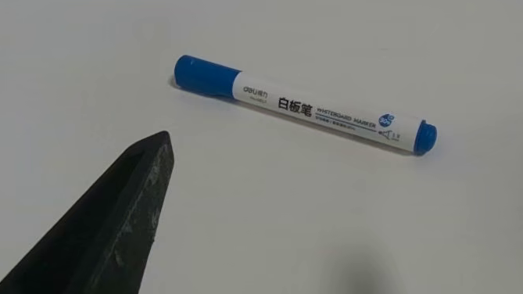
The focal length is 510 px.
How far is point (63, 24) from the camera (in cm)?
33.8
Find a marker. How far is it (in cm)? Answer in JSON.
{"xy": [404, 132], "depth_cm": 23.4}
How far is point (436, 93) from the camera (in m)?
0.274
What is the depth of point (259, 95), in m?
0.260
